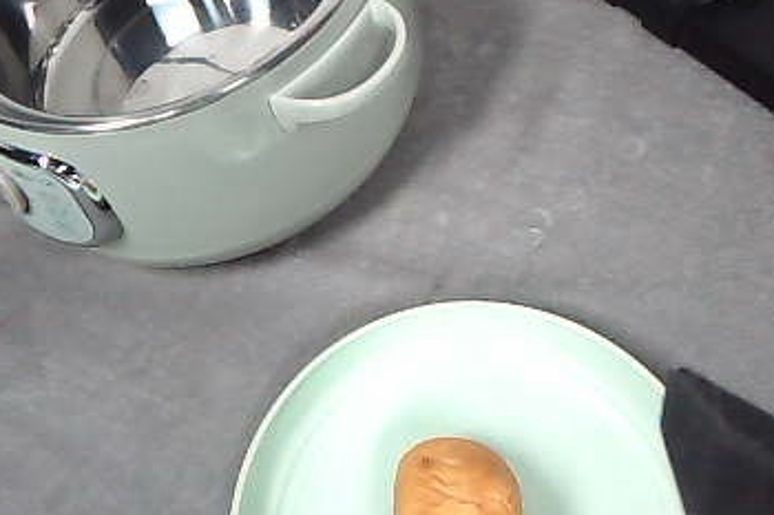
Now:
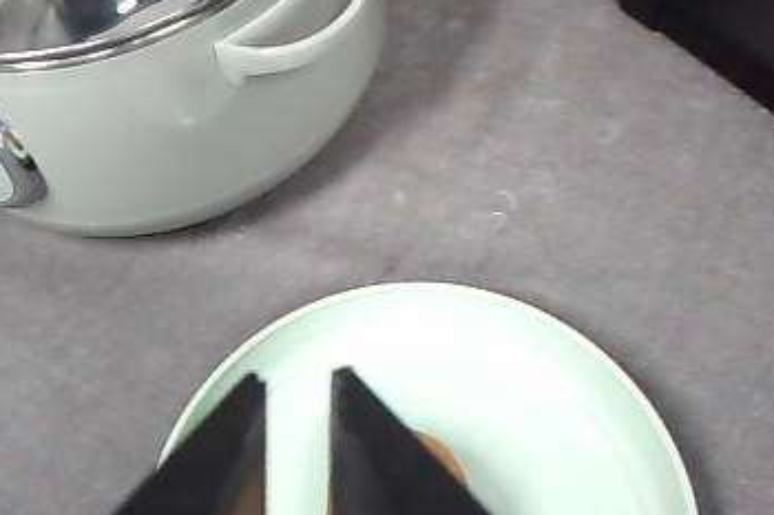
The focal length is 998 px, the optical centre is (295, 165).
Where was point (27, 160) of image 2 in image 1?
[103, 202]
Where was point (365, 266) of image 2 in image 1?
[415, 284]
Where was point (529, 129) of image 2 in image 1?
[561, 148]
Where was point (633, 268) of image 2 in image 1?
[663, 278]
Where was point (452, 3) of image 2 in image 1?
[482, 27]
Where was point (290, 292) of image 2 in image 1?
[347, 312]
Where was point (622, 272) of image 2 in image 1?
[653, 282]
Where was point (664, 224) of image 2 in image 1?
[690, 234]
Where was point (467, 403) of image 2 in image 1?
[515, 410]
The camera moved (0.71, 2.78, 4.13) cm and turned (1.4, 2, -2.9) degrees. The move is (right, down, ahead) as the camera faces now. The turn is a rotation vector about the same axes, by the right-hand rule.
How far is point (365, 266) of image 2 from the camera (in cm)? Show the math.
In image 1: (415, 284)
Lens distortion: small
With the camera's turn undone = (415, 284) rotated by (-1.4, -2, 2.9) degrees = (373, 313)
Disparity in y = 313 - 266 = 47 px
Pixels from centre = 313 - 165 = 148 px
Depth = (focal length × move down - pixels from centre × move ahead) / disparity = (998 × 2.78 - 148 × 4.13) / 47 = (2774.44 - 611.24) / 47 = 2163.2 / 47 = 46.0 cm
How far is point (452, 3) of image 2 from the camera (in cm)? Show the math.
In image 1: (482, 27)
Lens distortion: small
With the camera's turn undone = (482, 27) rotated by (-1.4, -2, 2.9) degrees = (452, 61)
Disparity in y = 61 - 3 = 58 px
Pixels from centre = 61 - 165 = -104 px
Depth = (focal length × move down - pixels from centre × move ahead) / disparity = (998 × 2.78 - (-104) × 4.13) / 58 = (2774.44 - (-429.52)) / 58 = 3203.96 / 58 = 55.2 cm
